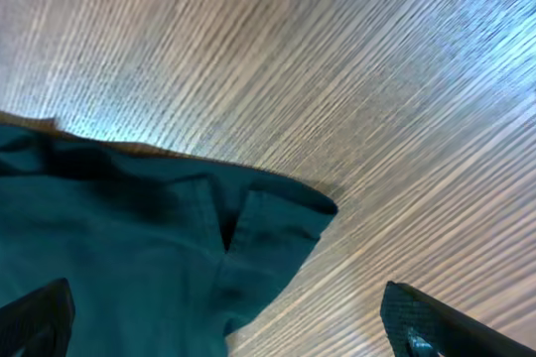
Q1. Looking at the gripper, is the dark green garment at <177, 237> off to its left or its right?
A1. left

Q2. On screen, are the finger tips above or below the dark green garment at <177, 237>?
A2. below

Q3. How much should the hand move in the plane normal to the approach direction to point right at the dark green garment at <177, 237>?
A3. 3.6cm to the left; 4.4cm down

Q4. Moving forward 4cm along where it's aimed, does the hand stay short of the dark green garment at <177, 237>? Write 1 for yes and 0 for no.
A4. 1

